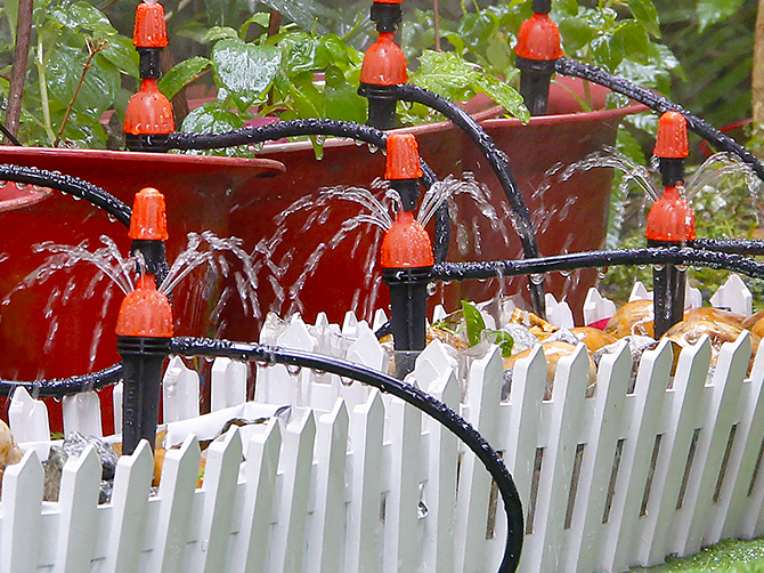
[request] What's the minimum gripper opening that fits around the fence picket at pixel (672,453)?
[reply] My estimate is 0.015m.
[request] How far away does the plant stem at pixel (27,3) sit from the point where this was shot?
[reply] That's 0.767m.
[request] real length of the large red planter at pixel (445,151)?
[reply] About 0.205m.
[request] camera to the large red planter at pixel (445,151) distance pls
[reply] The depth is 0.839m.
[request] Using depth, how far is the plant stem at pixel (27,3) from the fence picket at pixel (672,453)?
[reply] Roughly 0.351m in a straight line.
